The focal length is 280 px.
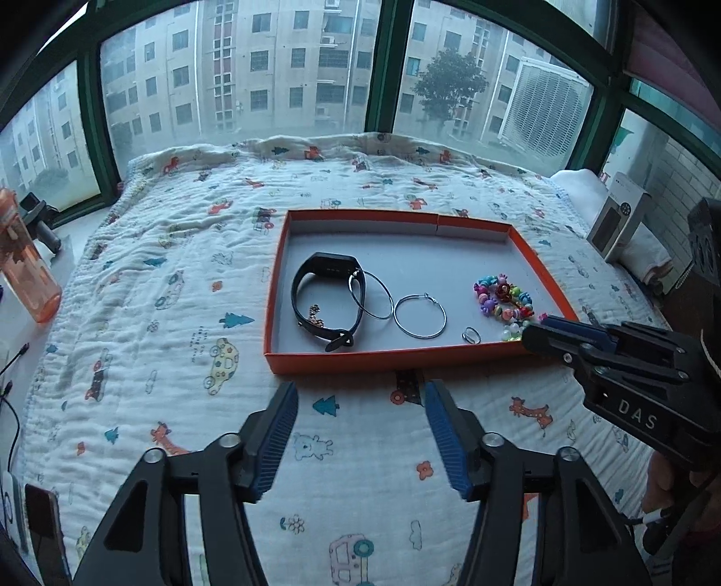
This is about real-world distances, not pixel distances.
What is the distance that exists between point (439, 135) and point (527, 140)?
264 millimetres

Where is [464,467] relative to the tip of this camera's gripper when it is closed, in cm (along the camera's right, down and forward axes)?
(3.1, 1.0, -6.2)

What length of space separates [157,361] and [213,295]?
0.09 m

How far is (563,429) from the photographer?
0.18 meters

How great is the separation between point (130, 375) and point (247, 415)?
124mm

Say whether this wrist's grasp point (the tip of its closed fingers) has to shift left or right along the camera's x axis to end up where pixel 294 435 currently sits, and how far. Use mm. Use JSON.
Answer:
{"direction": "left", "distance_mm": 46}

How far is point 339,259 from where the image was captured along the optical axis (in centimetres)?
25.1

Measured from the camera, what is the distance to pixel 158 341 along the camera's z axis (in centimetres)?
20.3

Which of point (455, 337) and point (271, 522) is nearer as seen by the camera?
point (271, 522)

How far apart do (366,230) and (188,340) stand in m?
0.23

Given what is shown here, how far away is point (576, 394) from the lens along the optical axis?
0.682 feet

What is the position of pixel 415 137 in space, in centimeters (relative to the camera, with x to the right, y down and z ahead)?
(11.5, -37.6, 49.7)

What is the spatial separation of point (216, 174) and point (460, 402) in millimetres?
489

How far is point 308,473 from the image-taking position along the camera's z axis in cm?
15.8

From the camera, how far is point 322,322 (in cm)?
23.4

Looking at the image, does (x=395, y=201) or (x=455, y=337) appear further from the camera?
(x=395, y=201)

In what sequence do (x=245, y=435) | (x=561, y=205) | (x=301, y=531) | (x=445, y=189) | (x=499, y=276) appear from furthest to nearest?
(x=561, y=205) > (x=445, y=189) > (x=499, y=276) > (x=301, y=531) > (x=245, y=435)

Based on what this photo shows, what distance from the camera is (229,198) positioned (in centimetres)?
34.7

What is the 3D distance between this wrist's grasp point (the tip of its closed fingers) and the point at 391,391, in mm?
80

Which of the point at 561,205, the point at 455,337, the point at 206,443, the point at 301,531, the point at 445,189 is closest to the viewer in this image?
the point at 301,531

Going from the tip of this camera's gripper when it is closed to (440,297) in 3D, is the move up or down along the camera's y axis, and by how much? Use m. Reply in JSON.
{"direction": "up", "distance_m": 0.050}

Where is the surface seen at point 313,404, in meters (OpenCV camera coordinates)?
(-0.034, 0.065, 0.190)

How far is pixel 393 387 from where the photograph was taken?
205 mm

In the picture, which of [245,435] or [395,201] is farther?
[395,201]

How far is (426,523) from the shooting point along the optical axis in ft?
0.46

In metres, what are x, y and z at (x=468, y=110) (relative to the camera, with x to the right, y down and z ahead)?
(0.237, -0.447, 0.454)

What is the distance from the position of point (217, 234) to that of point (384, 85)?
38.8 cm
